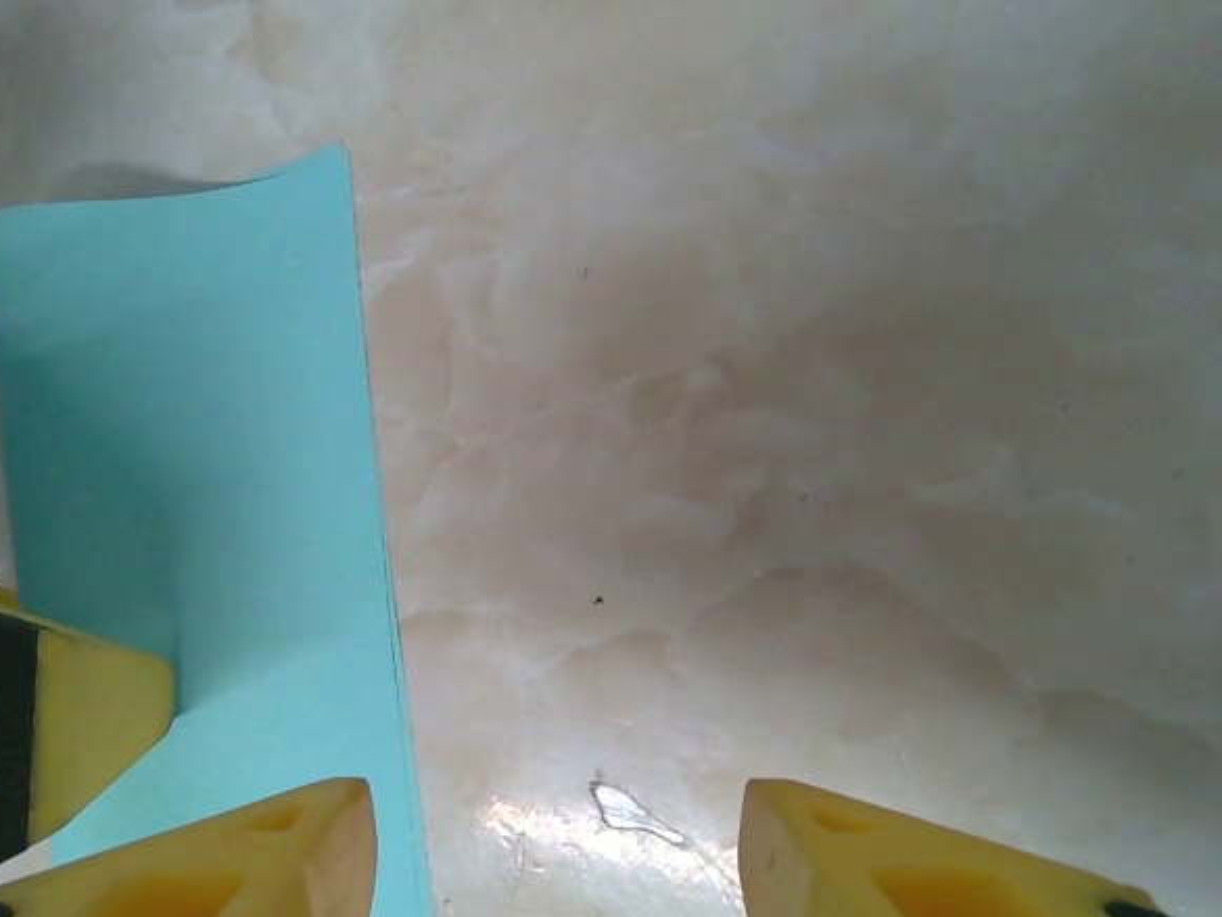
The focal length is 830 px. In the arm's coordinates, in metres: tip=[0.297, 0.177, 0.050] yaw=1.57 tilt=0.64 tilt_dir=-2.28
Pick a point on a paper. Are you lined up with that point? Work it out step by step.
Paper: at (180, 360)
Going straight down, the gripper lands at: (686, 723)
Error right in the picture: about -0.114 m
Error up in the picture: about 0.064 m
Picture right, in the arm's axes = (cos(yaw), sin(yaw)) = (cos(1.57), sin(1.57)) = (0.001, 1.000)
Picture up, in the arm's axes = (-sin(yaw), cos(yaw)) = (-1.000, 0.001)
Move = error right * picture right + error up * picture up = -0.114 * (0.001, 1.000) + 0.064 * (-1.000, 0.001) = (-0.064, -0.114) m
New position = tip + move = (0.297, 0.177) + (-0.064, -0.114) = (0.233, 0.063) m
Distance to move = sqrt((-0.064)^2 + (-0.114)^2) = 0.131 m
Lined up (within 0.02 m)? 0.131 >= 0.02, so no
